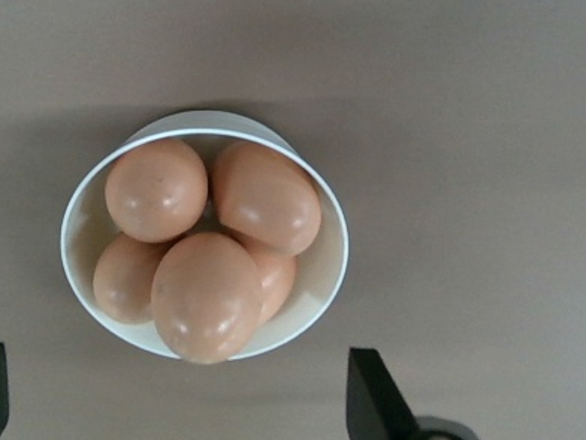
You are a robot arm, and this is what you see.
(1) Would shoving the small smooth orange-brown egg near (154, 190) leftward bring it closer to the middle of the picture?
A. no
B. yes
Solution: A
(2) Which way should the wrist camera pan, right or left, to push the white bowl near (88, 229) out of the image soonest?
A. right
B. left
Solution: A
